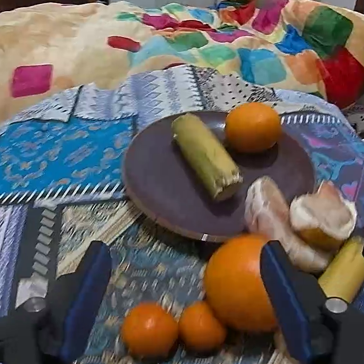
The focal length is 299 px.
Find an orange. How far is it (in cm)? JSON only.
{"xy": [252, 127], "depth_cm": 30.2}
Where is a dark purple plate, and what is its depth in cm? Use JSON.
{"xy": [157, 183], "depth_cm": 28.7}
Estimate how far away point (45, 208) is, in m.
0.27
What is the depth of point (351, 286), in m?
0.18
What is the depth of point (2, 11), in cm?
200.2
